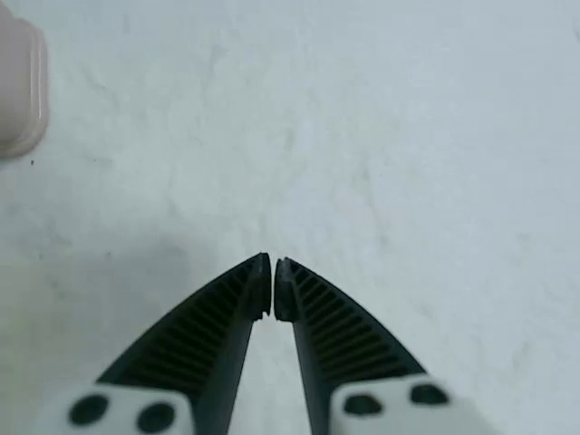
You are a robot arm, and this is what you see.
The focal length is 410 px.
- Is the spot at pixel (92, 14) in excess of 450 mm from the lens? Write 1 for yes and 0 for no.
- 0
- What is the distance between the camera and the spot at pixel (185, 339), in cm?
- 9.5 cm.
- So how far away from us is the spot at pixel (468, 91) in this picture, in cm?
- 21.9 cm.
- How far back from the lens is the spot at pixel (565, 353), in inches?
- 7.6 in.
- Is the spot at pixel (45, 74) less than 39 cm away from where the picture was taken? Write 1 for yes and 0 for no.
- 1
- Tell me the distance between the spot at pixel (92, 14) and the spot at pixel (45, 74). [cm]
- 4.1 cm.
